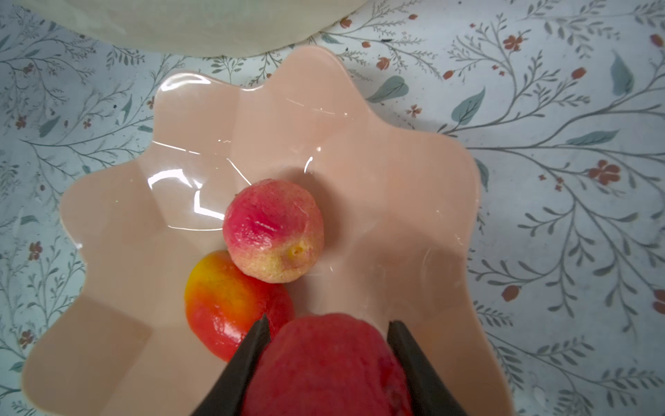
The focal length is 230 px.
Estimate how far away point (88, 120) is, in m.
0.264
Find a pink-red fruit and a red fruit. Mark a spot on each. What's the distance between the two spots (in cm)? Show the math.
Pink-red fruit: at (273, 230), depth: about 12.6 cm
Red fruit: at (324, 359), depth: about 6.4 cm
Difference across the image: about 3.9 cm
Depth difference = 12.6 - 6.4 = 6.2 cm
Total distance = sqrt(difference across the image^2 + depth difference^2) = sqrt(3.9^2 + 6.2^2) = 7.3 cm
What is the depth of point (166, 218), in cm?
18.2
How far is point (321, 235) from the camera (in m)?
0.143
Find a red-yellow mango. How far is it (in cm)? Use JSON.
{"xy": [230, 302], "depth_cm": 13.6}
